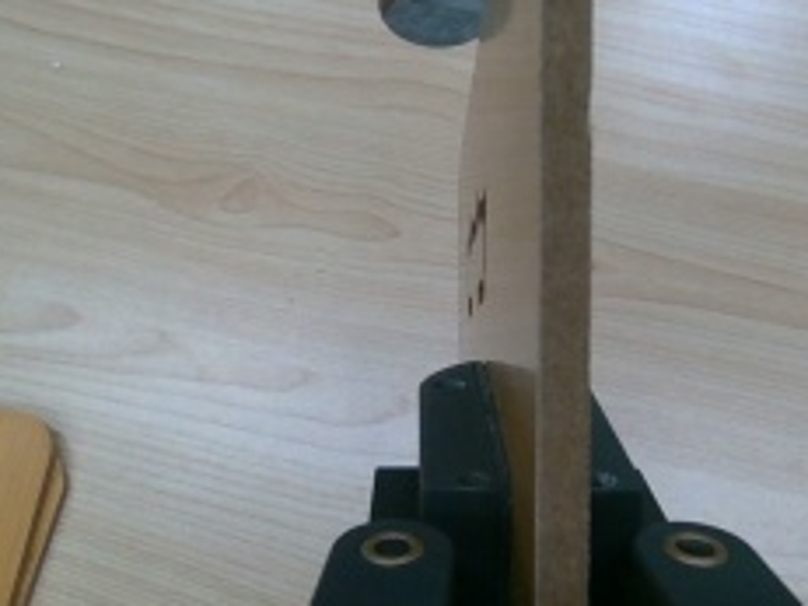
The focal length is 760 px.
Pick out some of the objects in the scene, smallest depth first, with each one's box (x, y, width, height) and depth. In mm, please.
- round metal object: [665, 532, 63, 35]; 96 mm
- round metal object: [360, 532, 63, 35]; 96 mm

